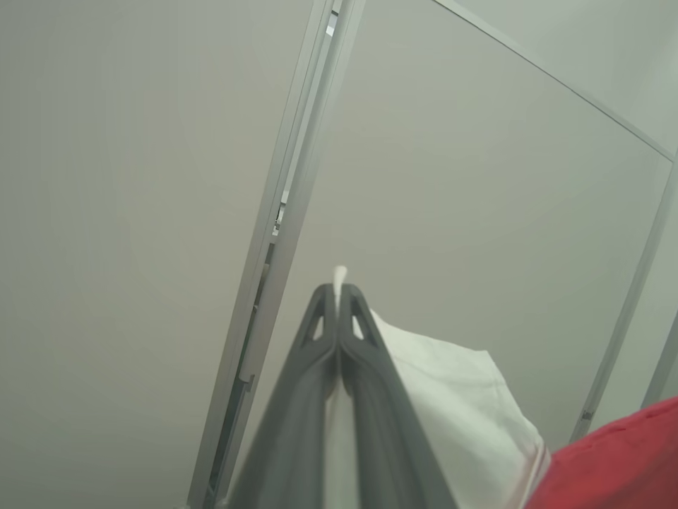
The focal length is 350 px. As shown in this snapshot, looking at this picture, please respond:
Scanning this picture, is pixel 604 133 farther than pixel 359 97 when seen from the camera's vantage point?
Yes

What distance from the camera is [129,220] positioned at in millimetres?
474

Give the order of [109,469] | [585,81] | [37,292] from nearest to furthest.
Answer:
1. [37,292]
2. [109,469]
3. [585,81]

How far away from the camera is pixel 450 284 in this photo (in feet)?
2.198

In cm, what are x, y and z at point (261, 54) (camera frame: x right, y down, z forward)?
(-10.5, -27.2, 48.0)

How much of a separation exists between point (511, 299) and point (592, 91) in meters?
0.447

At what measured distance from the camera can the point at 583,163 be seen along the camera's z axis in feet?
2.372

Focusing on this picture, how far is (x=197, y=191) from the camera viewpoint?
49.4 centimetres

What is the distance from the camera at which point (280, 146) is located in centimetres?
50.8

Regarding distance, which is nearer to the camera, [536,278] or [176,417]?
[176,417]

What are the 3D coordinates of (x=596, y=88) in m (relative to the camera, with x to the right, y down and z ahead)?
(0.517, -0.334, 0.688)

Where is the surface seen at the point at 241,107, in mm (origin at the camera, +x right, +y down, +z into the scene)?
(-136, -204, 489)

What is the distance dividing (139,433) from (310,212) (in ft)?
1.443

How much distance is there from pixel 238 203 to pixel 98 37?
0.828 ft

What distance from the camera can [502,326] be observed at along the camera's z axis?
73.3 centimetres

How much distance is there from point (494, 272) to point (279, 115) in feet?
1.644

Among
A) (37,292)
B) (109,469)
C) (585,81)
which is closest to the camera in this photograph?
(37,292)

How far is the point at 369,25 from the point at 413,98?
0.125m

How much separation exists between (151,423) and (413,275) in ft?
1.644

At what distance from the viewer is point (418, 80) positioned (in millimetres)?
566

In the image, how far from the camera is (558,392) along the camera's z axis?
80.8 cm

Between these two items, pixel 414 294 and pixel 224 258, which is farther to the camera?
pixel 414 294

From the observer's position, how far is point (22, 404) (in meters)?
0.457
